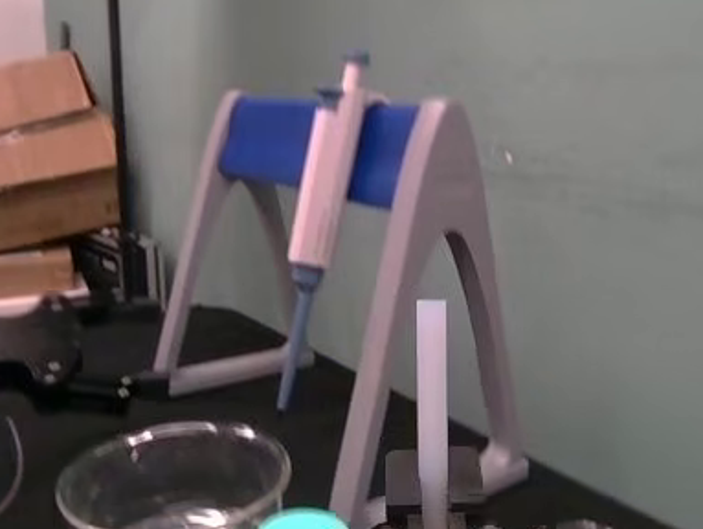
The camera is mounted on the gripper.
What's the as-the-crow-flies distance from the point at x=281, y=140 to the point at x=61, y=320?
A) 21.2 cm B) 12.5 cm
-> A
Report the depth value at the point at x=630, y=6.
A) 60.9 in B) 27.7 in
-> B
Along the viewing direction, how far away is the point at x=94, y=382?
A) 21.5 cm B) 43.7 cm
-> B
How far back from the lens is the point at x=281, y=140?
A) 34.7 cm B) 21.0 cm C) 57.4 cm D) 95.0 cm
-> C
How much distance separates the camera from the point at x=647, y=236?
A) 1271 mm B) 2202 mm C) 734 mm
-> C
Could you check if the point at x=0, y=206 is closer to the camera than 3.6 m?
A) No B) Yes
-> B
